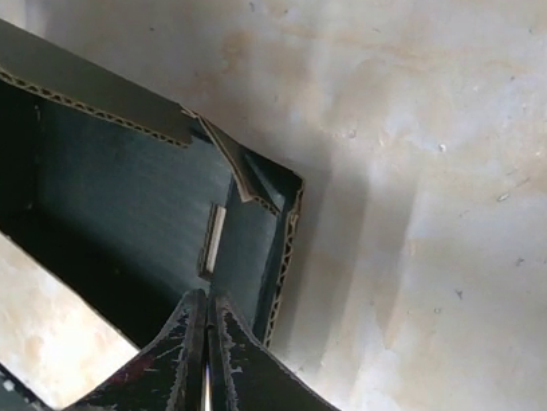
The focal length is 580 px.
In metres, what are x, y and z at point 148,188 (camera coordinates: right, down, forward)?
(-0.050, -0.007, 0.230)

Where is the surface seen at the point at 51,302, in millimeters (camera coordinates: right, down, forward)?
(-117, 51, 294)

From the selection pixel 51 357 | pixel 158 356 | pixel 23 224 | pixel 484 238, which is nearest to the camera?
pixel 158 356

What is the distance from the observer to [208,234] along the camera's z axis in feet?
0.70

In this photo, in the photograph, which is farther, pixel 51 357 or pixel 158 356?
pixel 51 357

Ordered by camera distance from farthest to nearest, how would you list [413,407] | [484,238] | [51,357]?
[51,357], [413,407], [484,238]

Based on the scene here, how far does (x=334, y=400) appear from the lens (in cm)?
19.6

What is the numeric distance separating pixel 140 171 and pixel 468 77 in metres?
0.13

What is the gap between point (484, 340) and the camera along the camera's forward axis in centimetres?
16.3

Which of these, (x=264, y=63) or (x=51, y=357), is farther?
(x=51, y=357)

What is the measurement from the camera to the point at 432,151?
16.3 centimetres

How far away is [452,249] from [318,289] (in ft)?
0.16

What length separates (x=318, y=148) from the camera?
0.604 ft

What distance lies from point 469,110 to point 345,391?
9.8cm

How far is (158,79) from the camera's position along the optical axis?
0.22 metres

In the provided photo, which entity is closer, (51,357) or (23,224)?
(23,224)

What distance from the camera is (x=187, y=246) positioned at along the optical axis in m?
0.22

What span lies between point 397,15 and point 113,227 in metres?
0.15

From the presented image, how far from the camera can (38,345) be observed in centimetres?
30.9

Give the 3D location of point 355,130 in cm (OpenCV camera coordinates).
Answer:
(2.4, -2.2, 17.5)

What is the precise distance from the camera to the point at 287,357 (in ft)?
0.67

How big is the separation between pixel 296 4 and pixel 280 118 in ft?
0.12
